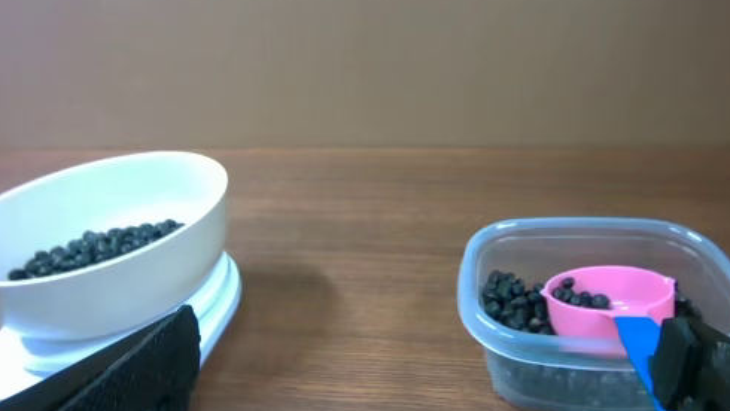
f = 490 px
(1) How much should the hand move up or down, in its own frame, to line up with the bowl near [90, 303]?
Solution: It's 11.2 centimeters down in the gripper's frame.
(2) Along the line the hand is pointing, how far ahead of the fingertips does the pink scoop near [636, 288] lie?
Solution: Still 17.7 centimeters.
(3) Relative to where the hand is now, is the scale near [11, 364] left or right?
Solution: The scale near [11, 364]? left.
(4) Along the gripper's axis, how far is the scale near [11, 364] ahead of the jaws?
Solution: 14.8 centimeters along the approach axis.
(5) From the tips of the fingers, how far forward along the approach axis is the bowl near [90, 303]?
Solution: 13.7 centimeters or so.
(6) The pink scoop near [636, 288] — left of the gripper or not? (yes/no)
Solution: No.
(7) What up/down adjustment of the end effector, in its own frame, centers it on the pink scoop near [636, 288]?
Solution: It's 13.1 centimeters down in the gripper's frame.
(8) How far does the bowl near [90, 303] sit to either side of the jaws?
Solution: 19.3 centimeters left, roughly.
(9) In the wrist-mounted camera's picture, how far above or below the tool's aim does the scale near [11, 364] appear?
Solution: Should be 17.1 centimeters down.
